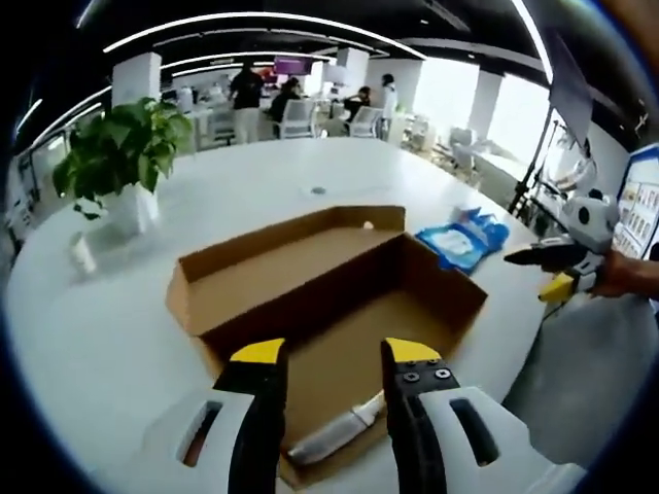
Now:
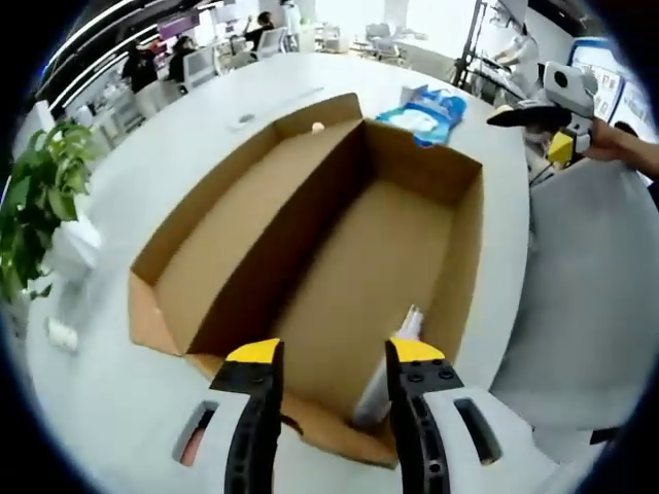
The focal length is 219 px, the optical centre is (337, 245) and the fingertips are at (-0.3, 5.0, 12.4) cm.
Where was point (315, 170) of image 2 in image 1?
[347, 263]
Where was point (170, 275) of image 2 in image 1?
[207, 284]
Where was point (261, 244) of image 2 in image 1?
[275, 303]
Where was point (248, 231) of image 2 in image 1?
[274, 287]
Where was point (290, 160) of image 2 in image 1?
[334, 246]
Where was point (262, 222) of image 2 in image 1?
[288, 286]
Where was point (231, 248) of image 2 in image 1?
[256, 292]
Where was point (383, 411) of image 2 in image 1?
[330, 448]
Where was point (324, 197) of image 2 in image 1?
[348, 285]
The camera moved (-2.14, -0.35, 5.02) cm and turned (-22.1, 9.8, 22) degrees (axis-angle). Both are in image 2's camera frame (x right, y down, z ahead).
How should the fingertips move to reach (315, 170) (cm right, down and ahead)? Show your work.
In image 1: (347, 263)
Lens distortion: small
Without the rotation = (347, 263) rotated by (22.1, -9.8, -22) degrees = (299, 180)
Disparity in x = 299 - 315 = -16 px
Pixels from centre = 299 - 337 = -38 px
Depth = (focal length × move right - pixels from centre × move ahead) / disparity = (219 × (-2.14) - (-38) × 5.02) / (-16) = (-468.66 - (-190.76)) / (-16) = -277.9 / (-16) = 17.4 cm
Right of the camera ≈ -1.8 cm
Down from the camera ≈ -6.3 cm
Offset = (right, down, depth) - fingertips = (-1.8, -6.3, 17.4) - (-0.3, 5.0, 12.4) = (-1.5, -11.3, 5.0) cm
Would the fingertips close on that exact spot? no
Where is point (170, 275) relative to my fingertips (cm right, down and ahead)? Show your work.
In image 1: (207, 284)
Lens distortion: too large to triangulate
Depth by eye ≈ 18.2 cm
Right of the camera ≈ -17.8 cm
Down from the camera ≈ 3.2 cm
Offset = (right, down, depth) - fingertips = (-17.8, 3.2, 18.2) - (-0.3, 5.0, 12.4) = (-17.5, -1.8, 5.8) cm
Would the fingertips close on that exact spot? no
